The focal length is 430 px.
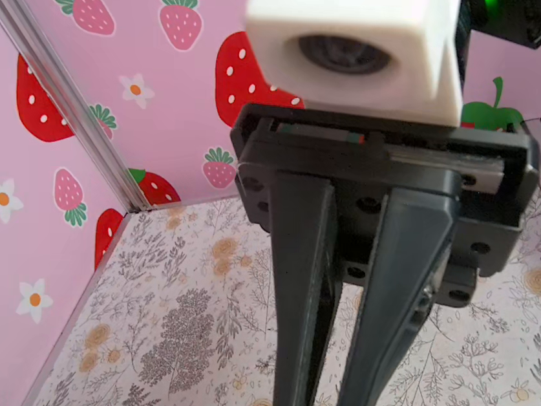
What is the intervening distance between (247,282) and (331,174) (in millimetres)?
522

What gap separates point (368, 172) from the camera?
0.437ft

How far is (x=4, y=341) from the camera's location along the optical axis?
0.635 metres

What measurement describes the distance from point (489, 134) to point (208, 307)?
55.2cm

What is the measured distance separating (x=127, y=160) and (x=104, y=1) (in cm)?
28.8

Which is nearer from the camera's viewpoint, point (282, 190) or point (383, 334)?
point (383, 334)

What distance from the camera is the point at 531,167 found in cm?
12.4

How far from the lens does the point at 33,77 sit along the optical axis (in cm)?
74.8

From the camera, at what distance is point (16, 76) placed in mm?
719

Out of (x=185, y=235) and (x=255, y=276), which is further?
(x=185, y=235)

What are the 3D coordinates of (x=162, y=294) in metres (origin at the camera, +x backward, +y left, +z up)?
(-0.685, 0.165, -0.133)

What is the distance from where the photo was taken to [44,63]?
0.744m

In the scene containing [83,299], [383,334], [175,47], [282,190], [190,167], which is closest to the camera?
[383,334]

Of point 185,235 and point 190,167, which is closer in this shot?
point 185,235

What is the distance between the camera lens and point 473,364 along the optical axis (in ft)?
1.473

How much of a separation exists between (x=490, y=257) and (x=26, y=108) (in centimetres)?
75.9

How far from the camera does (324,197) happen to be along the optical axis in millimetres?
133

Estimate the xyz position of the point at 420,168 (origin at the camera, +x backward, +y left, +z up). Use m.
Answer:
(-0.131, -0.046, 0.010)

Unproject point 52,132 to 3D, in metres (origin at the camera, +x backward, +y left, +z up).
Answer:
(-0.769, 0.369, 0.111)

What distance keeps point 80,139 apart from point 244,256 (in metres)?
0.386

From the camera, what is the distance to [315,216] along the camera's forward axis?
13.2 centimetres

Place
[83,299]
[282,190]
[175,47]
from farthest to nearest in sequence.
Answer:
[83,299] → [175,47] → [282,190]

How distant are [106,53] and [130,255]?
322 millimetres
